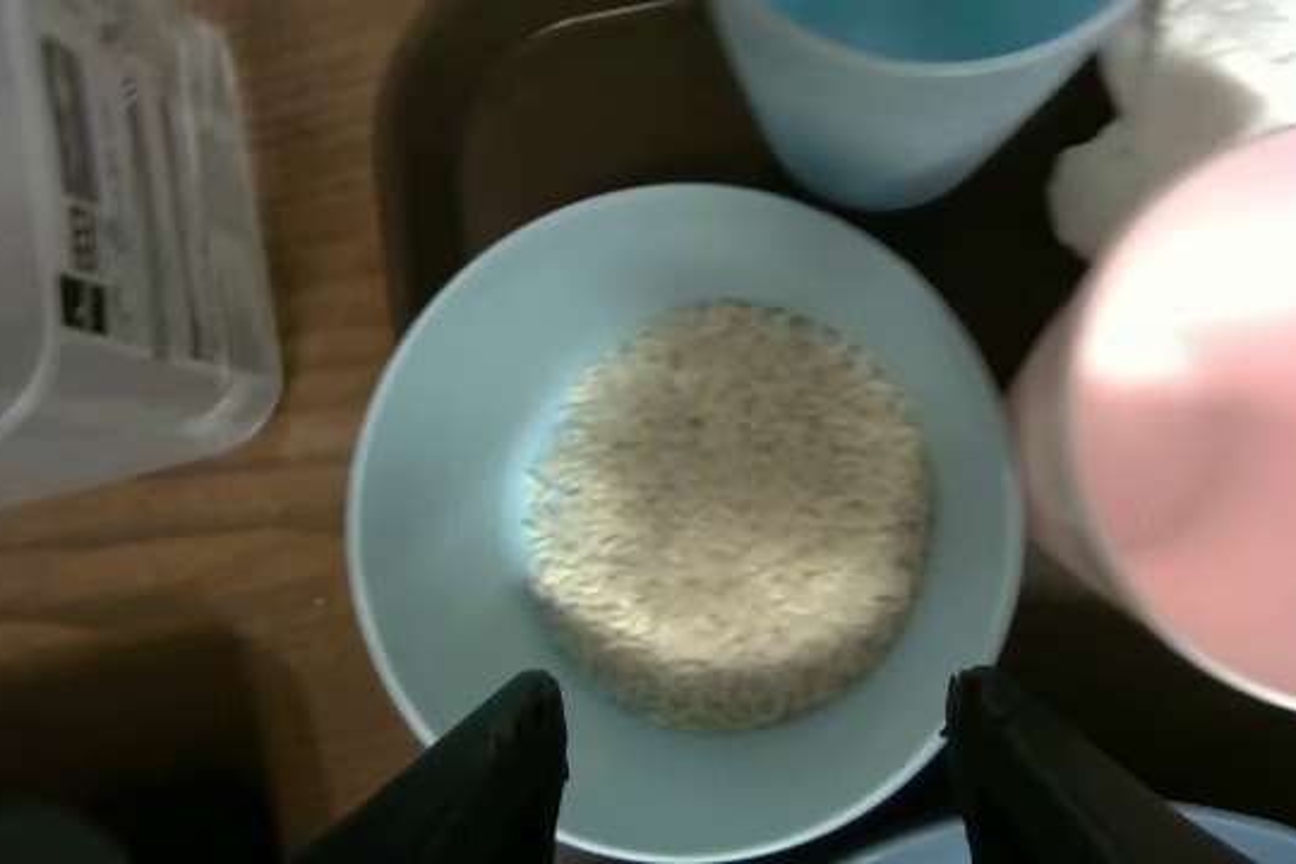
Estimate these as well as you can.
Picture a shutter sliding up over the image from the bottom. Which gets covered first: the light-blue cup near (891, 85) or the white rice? The white rice.
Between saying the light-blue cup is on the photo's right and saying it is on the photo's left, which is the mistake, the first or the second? The second.
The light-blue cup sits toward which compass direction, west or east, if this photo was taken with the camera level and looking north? East.
